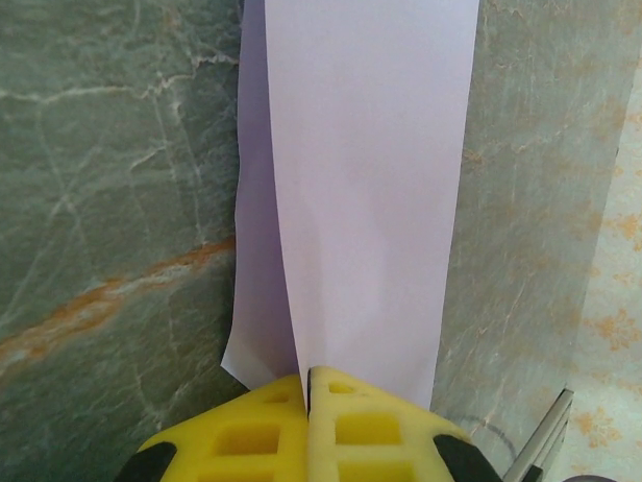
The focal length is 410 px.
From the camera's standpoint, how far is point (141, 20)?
0.187 ft

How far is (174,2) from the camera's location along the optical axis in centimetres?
6.0

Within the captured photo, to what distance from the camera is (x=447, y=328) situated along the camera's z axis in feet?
0.561

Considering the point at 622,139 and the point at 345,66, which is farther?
the point at 622,139

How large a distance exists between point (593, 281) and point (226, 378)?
2.062ft

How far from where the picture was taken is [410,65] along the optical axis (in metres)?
0.111

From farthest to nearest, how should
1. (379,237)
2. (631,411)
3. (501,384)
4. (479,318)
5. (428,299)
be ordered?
(631,411)
(501,384)
(479,318)
(428,299)
(379,237)

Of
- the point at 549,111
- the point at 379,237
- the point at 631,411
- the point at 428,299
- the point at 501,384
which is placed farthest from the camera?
the point at 631,411

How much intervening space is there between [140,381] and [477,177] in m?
0.143

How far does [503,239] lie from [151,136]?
0.617 feet

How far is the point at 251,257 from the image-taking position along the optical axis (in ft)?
0.266

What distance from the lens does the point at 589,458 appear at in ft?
1.854

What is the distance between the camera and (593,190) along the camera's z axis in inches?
15.64

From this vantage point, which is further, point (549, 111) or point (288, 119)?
point (549, 111)

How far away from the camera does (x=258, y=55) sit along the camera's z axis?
74mm

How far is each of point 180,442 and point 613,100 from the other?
18.35 inches

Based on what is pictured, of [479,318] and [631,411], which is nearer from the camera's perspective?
[479,318]

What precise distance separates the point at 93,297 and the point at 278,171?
0.041 metres

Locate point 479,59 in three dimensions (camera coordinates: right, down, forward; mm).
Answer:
(57, -64, 146)

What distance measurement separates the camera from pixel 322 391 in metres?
0.078

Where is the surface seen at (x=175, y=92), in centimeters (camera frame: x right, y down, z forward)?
(-2.3, -2.3, 6.3)

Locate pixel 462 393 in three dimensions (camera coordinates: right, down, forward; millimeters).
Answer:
(69, 75, 203)
